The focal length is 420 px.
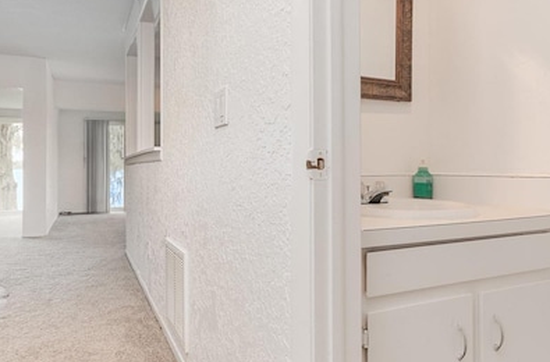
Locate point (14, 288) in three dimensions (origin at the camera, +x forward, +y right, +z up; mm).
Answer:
(3205, -1981, -811)

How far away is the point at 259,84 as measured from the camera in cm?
107

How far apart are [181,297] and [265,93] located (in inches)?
47.2

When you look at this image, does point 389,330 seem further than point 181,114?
No

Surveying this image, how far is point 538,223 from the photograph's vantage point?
1.36 m

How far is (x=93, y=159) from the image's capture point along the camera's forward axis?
8.27 meters

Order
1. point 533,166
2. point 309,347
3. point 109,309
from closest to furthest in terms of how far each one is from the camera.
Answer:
point 309,347 < point 533,166 < point 109,309

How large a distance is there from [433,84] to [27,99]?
5407 millimetres

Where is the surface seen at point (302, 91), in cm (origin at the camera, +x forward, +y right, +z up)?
(85, 6, 19)

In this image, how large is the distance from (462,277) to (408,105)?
0.99 meters

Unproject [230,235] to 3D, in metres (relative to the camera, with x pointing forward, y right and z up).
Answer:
(1.31, -0.14, -0.17)

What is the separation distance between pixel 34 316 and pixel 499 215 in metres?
2.61

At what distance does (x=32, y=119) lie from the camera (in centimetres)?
544

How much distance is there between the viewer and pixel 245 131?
1166 mm

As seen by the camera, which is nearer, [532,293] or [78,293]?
[532,293]

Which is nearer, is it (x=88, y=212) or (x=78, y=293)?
(x=78, y=293)

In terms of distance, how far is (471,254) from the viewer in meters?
1.18

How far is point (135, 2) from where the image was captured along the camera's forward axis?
356cm

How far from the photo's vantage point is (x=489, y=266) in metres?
1.22

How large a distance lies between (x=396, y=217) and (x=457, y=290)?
24 cm

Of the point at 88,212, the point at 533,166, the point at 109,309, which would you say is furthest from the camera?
the point at 88,212

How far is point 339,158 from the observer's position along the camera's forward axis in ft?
2.76

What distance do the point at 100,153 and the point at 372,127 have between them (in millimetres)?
7571
